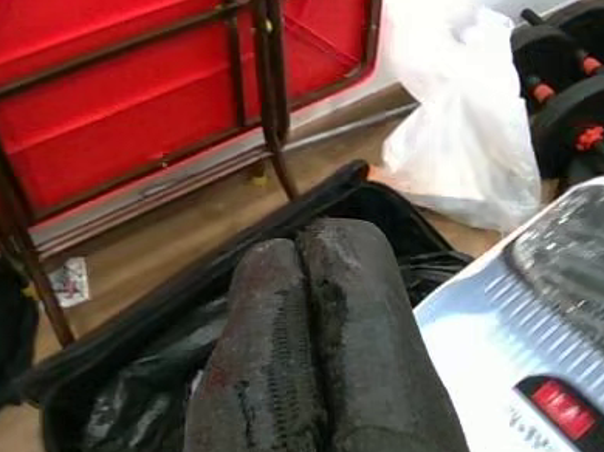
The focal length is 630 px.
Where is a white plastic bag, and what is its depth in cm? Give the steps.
Location: (459, 158)
Opposite edges: (438, 31), (471, 224)
Size in the image = √((471 − 438)² + (224 − 31)²) = 196 px
Physical size ≈ 32.6 cm
Depth = focal length × physical size ÷ size in the image = 630 × 32.6 ÷ 196 = 104.8 cm
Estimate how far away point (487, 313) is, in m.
0.400
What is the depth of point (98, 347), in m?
0.614
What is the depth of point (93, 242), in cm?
108.1
